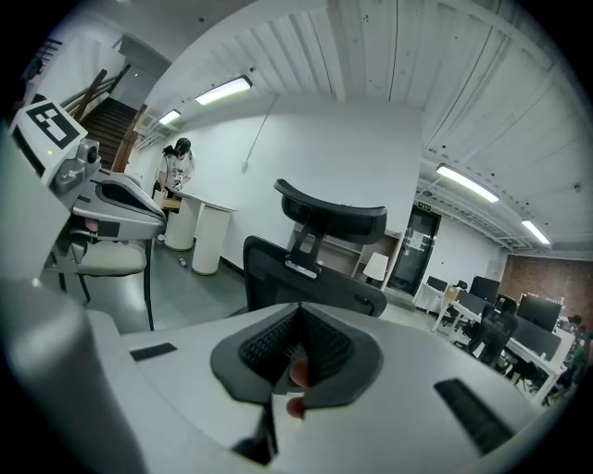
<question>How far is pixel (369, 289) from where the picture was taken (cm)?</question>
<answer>32.4 cm</answer>
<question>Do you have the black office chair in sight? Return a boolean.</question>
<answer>true</answer>
